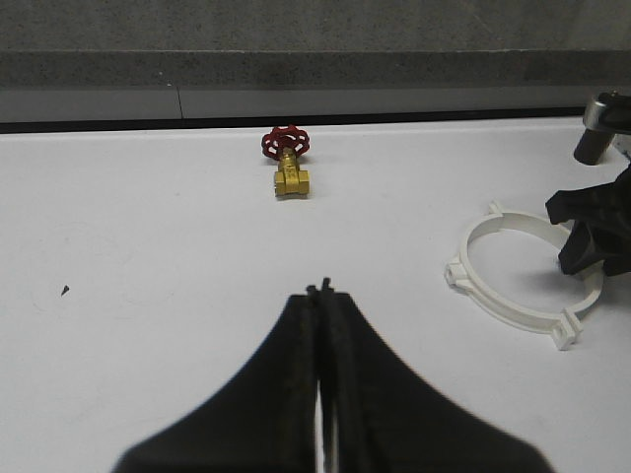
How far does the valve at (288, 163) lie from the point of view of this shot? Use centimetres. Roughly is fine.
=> The valve at (288, 163) sits about 50 cm away.
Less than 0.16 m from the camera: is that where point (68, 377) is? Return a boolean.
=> false
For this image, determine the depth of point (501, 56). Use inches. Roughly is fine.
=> Somewhere near 22 in.
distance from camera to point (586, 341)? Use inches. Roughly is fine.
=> Looks like 15 in.
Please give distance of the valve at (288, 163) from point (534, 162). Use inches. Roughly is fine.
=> Around 11 in.
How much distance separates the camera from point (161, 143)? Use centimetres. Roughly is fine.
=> About 55 cm from the camera.
